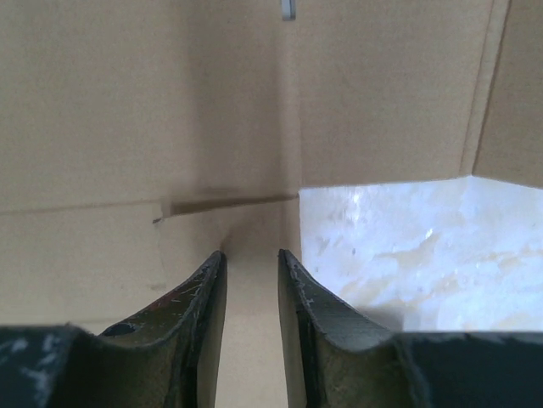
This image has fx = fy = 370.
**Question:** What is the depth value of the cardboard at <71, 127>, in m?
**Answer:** The cardboard at <71, 127> sits about 0.133 meters away.

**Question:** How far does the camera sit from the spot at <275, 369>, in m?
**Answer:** Maybe 0.190 meters.

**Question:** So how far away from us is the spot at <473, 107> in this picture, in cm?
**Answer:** Approximately 13.4 centimeters.

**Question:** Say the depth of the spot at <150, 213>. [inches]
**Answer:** Around 5.9 inches.

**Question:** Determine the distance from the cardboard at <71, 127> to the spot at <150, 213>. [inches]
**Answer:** Close to 1.7 inches.

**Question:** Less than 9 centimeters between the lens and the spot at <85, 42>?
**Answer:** no

